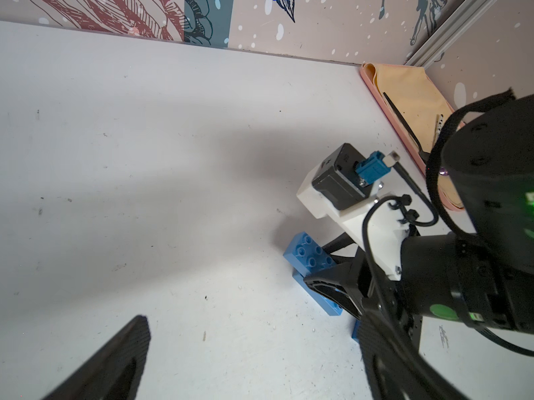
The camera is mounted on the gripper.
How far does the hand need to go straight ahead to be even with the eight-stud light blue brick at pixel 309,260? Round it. 0.13 m
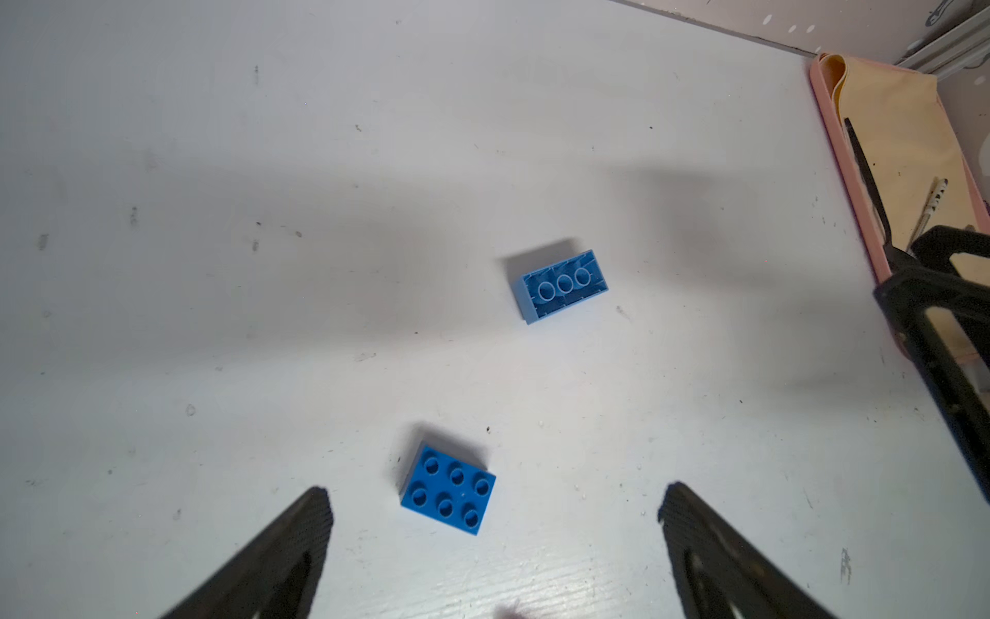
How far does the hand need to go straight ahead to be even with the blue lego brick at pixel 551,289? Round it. 0.16 m
